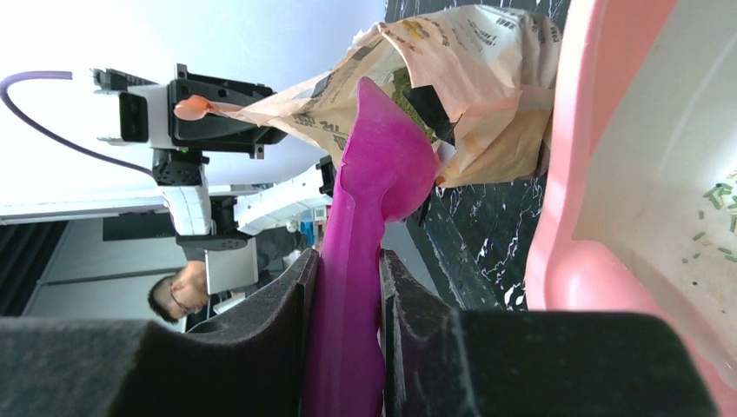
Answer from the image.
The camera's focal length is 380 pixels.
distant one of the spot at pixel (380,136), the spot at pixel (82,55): The spot at pixel (82,55)
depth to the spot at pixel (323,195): 628 mm
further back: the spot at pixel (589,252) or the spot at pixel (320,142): The spot at pixel (320,142)
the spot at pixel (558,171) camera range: 171 mm
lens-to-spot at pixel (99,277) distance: 3148 mm
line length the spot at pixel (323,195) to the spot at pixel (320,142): 372 mm
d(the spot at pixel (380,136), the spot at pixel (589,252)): 125 mm
